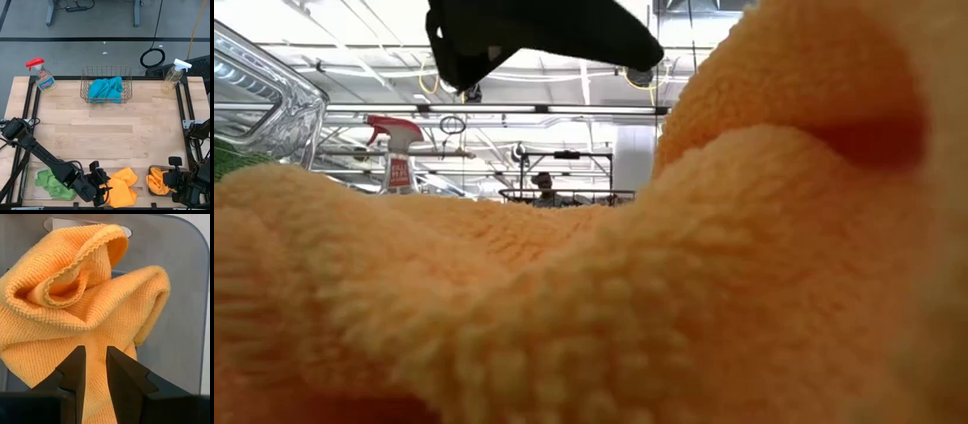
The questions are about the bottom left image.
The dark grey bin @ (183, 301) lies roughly 131mm from the fingertips.
